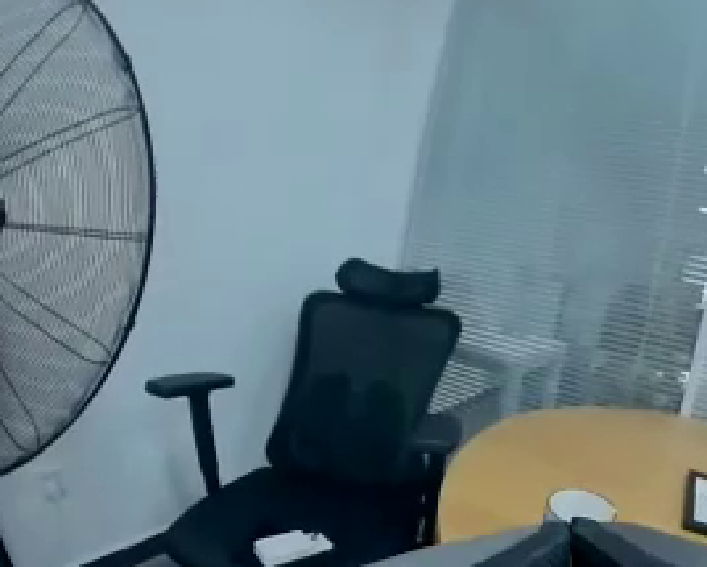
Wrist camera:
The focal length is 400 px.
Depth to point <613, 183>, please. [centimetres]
95.7 cm
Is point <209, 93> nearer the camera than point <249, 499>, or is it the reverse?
point <249, 499>
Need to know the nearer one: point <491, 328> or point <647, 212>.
point <647, 212>
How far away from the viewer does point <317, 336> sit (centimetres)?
128.7 cm
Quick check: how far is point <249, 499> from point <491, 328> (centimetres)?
83.3 cm
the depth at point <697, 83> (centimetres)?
78.2 cm
